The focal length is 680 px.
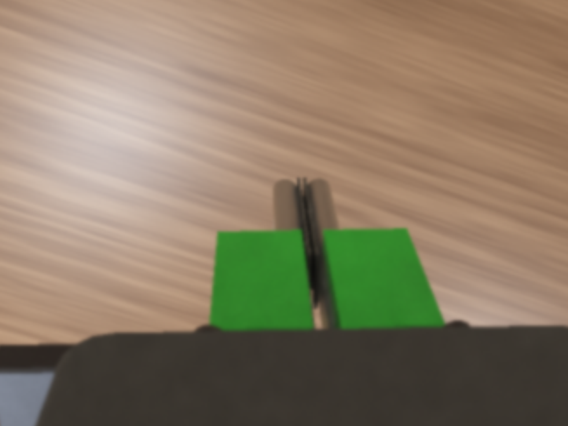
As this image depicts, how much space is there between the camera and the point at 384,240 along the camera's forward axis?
12.3 centimetres

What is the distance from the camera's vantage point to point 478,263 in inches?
10.01

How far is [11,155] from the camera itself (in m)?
0.230

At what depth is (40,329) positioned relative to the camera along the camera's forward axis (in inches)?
10.43

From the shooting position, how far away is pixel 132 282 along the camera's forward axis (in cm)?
25.6

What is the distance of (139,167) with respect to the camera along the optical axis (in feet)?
0.766

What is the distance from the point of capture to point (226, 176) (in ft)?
0.773
